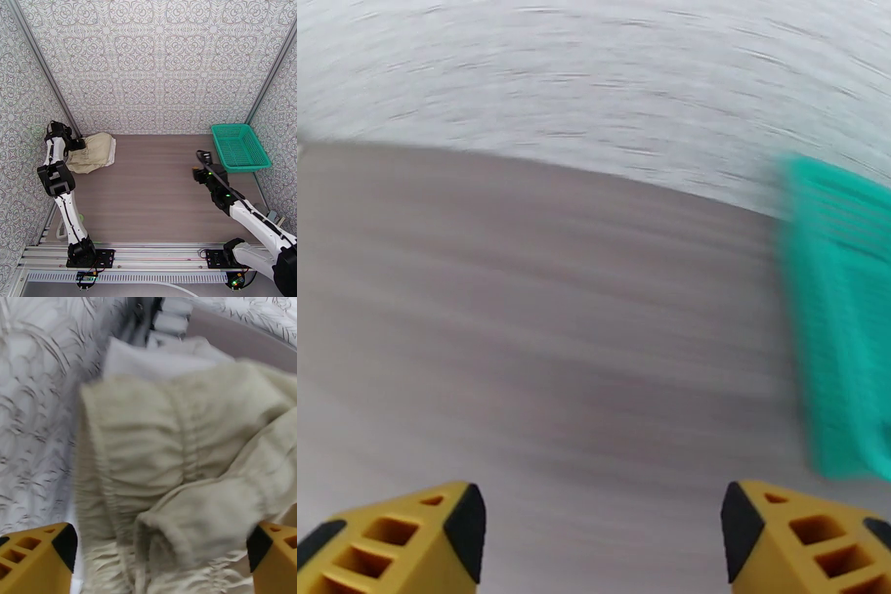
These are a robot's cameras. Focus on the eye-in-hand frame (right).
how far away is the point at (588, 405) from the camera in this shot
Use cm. I'd say 29.9cm.
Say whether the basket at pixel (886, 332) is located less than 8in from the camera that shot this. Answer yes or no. no
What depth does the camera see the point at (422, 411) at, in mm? The camera is 276mm from the point at (422, 411).
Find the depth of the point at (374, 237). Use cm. Estimated at 37.8cm.
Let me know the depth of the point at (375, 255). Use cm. About 36.3cm from the camera.
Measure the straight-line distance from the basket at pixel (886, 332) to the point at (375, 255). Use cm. They're about 55.9cm apart.
